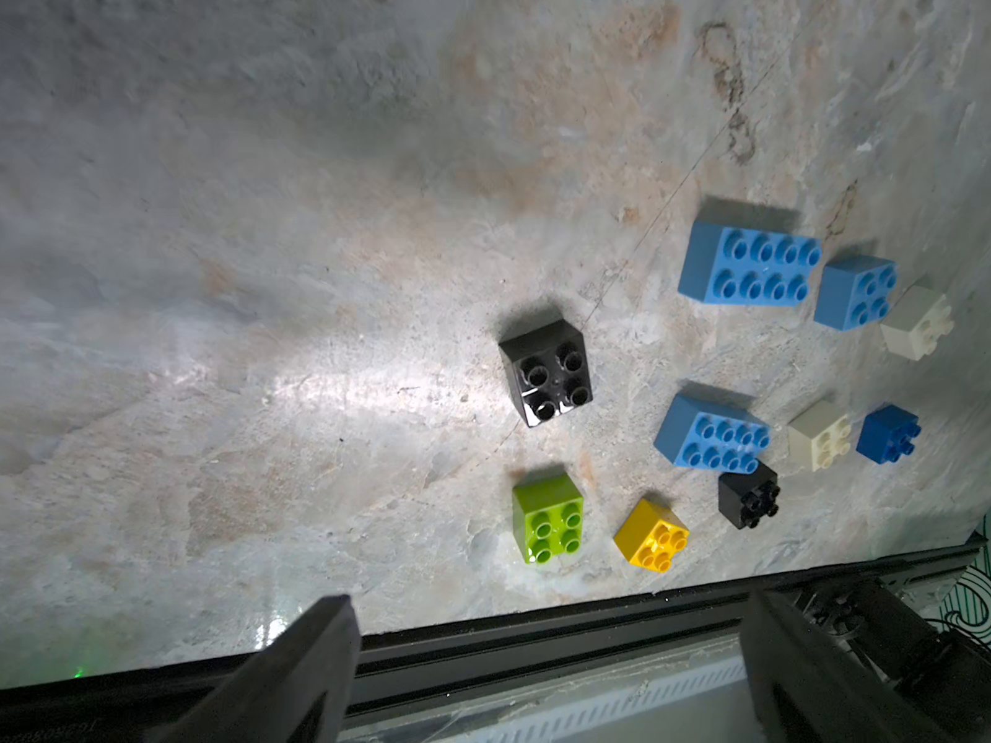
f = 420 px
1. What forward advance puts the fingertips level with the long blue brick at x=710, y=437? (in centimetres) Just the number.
12.2
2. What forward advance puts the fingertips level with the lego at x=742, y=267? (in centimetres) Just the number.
12.9
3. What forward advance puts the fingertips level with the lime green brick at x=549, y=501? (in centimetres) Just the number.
9.4
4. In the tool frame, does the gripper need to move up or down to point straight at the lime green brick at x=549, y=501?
down
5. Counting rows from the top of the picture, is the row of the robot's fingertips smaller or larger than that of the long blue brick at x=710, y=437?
Larger.
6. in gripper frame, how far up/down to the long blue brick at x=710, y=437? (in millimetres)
38 down
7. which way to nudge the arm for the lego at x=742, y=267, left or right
right
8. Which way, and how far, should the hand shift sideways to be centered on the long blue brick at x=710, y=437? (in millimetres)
86 right
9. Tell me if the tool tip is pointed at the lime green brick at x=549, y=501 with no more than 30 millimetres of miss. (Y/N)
N.
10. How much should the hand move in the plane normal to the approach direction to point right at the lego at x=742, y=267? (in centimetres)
8.9 right, then 4.4 up
